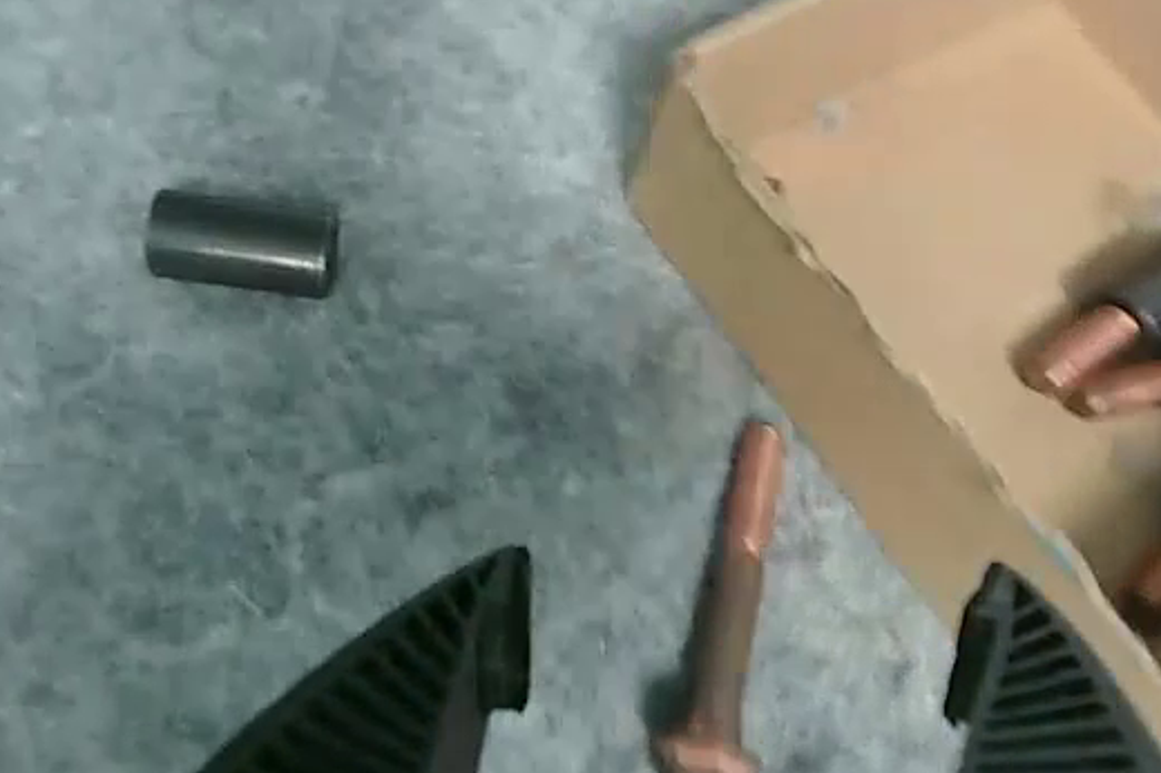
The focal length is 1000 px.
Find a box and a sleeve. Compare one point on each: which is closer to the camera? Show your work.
Box: pixel (936, 184), depth ≈ 26.9 cm
Sleeve: pixel (244, 242), depth ≈ 20.1 cm
Comparison: 20.1 < 26.9
Closer: sleeve
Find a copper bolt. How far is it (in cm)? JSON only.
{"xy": [726, 611], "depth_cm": 20.4}
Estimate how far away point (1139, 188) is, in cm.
27.3
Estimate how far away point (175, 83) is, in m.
0.23
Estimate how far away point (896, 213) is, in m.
0.26
